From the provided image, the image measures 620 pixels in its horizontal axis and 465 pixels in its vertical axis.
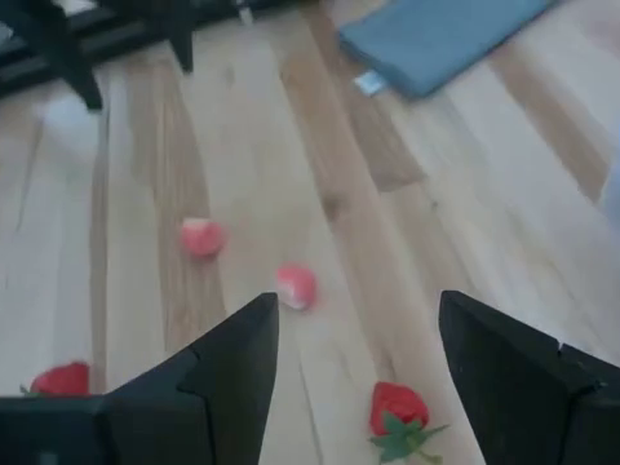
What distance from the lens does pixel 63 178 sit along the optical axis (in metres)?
0.40

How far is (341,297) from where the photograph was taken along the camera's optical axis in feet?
0.94

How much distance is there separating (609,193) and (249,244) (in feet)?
0.79

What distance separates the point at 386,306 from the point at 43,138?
0.39m

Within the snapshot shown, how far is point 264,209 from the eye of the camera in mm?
336

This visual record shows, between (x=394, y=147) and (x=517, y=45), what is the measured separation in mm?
155

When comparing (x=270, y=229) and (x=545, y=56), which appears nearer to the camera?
(x=270, y=229)

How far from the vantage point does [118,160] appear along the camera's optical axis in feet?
1.31

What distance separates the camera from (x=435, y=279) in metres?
0.28

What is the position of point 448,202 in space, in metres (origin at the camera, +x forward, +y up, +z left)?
(0.306, 0.022, -0.102)

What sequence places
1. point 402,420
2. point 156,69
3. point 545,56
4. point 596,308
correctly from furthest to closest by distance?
point 156,69 > point 545,56 > point 596,308 > point 402,420

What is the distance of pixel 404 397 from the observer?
0.732ft

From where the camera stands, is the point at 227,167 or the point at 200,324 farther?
the point at 227,167

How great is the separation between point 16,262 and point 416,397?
344 mm

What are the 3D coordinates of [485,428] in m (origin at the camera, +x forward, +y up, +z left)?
(0.082, -0.039, -0.035)

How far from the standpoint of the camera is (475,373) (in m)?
0.09

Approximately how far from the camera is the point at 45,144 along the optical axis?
43.6 centimetres
